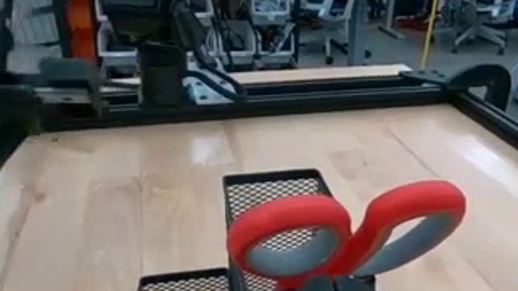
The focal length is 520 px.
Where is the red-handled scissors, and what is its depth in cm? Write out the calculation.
Location: (357, 253)
Edges: (229, 252), (463, 214)
Size in pixels = √((463 − 229)² + (252 − 214)²) = 237 px
Physical size ≈ 7.0 cm
Distance = focal length × physical size / size in pixels = 520 × 7.0 / 237 = 15.4 cm
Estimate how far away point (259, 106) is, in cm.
62.5
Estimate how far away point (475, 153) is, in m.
0.552
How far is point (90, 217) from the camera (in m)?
0.431
